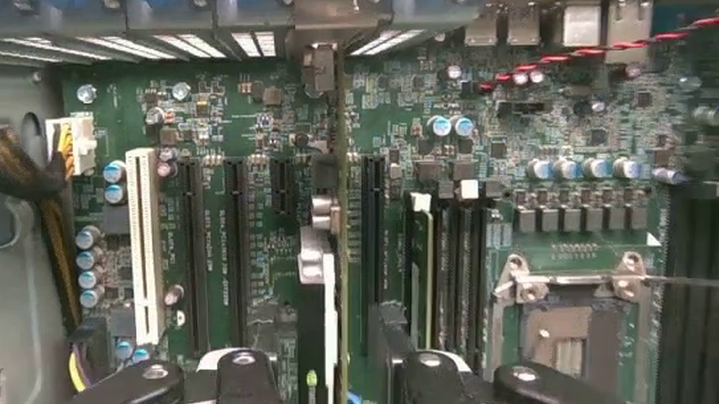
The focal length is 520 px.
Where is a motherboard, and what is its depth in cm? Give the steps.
Pixel: (509, 172)
Edge pixels: (78, 271), (666, 221)
Size in the image = sqrt((666 - 78)**2 + (271 - 221)**2) = 590 px
Real size ~ 27.8 cm
Depth = focal length * real size / size in the image = 520 * 27.8 / 590 = 24.5 cm
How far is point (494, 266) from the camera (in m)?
0.25
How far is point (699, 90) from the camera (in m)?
0.24
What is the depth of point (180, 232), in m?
0.24
